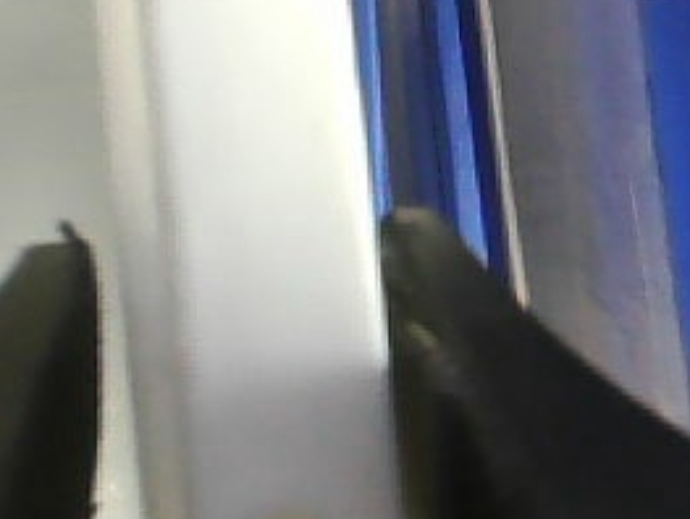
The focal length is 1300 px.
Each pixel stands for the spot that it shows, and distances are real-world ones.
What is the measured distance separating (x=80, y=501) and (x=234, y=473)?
0.081 feet

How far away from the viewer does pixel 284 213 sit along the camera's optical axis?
0.100 m

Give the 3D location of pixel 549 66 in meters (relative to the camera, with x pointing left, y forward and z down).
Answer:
(-0.042, 0.265, -0.040)

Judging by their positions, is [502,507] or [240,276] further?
[240,276]

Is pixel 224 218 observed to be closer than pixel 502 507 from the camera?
No

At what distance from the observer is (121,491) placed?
0.293m

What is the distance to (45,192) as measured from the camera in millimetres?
300

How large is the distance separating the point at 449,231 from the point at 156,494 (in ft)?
0.128

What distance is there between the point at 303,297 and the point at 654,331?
0.170m

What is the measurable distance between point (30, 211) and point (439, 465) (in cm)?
22.5

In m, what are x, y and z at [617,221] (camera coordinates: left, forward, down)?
(-0.055, 0.260, -0.008)

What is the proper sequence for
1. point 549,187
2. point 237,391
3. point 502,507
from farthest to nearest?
point 549,187
point 237,391
point 502,507

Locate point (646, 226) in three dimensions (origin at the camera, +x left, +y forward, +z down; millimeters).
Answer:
(-61, 259, -7)

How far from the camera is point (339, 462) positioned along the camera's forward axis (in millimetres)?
96

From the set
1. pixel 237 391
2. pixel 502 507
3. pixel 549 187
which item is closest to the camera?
pixel 502 507

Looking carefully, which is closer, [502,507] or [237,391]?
[502,507]

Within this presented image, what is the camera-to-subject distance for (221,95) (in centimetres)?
10.0

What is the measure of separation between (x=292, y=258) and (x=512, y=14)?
0.178 meters

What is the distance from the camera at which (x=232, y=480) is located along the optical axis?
0.094 metres

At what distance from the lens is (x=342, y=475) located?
0.096m

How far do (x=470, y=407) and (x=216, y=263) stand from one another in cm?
2.4

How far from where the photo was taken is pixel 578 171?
0.262 m

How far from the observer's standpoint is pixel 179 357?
0.318 ft
